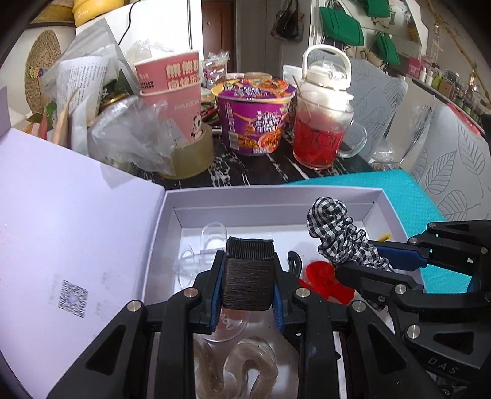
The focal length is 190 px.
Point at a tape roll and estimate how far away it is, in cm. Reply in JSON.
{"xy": [192, 156], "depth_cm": 25.4}
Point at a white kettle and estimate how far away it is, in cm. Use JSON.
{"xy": [326, 73], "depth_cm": 23.3}
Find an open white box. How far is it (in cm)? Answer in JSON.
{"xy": [270, 198], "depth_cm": 16.7}
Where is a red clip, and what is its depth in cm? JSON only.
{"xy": [325, 281], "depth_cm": 12.9}
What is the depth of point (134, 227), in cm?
11.9
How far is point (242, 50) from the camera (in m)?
2.42
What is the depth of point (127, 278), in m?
0.10
